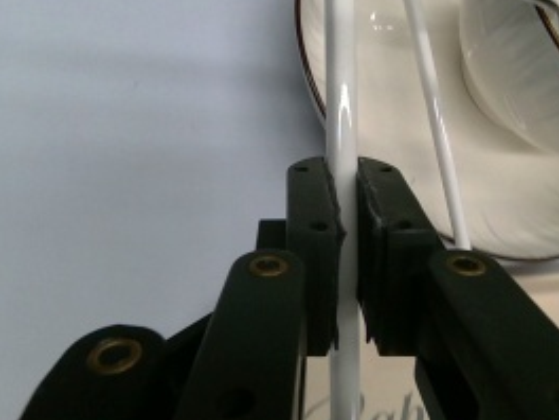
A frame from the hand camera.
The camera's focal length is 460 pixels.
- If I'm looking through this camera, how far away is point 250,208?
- approximately 178mm
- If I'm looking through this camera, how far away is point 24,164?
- approximately 159mm
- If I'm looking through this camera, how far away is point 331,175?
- approximately 102mm
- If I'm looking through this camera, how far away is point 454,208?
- approximately 187mm
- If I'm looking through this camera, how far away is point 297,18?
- approximately 168mm
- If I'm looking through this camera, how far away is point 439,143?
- approximately 200mm
